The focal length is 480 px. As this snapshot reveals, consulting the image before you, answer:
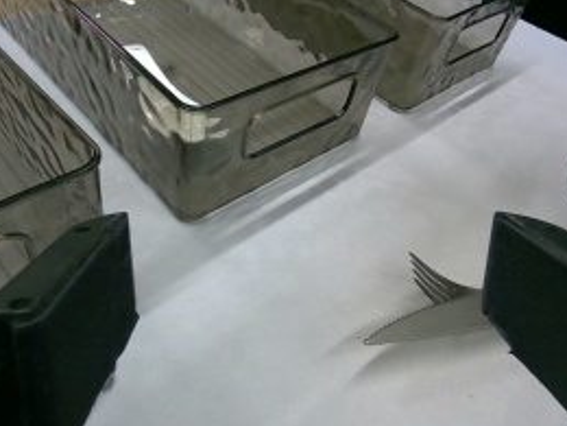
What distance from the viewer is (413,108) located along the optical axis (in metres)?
0.368

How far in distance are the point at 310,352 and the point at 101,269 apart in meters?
0.154

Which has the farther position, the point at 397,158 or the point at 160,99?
the point at 397,158

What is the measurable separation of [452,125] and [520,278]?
11.74 inches

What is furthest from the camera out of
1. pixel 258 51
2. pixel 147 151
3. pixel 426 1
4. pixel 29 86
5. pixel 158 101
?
pixel 426 1

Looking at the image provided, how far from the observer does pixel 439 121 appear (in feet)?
1.190

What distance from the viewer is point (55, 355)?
6.5 centimetres

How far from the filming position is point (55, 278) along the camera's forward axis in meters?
0.070

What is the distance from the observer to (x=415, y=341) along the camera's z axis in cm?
23.1

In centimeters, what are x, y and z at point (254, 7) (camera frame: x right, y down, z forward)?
(-2.3, -15.7, 36.0)

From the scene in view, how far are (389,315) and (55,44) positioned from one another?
0.818 ft

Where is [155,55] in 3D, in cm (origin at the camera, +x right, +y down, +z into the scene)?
(-9.7, -11.9, 35.3)

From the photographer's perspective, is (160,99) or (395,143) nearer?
(160,99)

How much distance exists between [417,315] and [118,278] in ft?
0.539

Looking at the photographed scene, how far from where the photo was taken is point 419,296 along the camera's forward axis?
250 millimetres

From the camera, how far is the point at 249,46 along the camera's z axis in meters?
0.381

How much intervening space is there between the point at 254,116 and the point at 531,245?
0.163m

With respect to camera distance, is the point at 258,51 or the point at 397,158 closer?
the point at 397,158

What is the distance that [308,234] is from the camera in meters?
0.265

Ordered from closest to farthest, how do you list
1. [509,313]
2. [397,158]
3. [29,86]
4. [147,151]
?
[509,313] < [29,86] < [147,151] < [397,158]

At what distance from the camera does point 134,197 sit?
260 millimetres

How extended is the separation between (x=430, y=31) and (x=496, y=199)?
0.119 m

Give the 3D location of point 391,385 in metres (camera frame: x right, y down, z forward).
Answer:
(0.048, 0.077, 0.214)
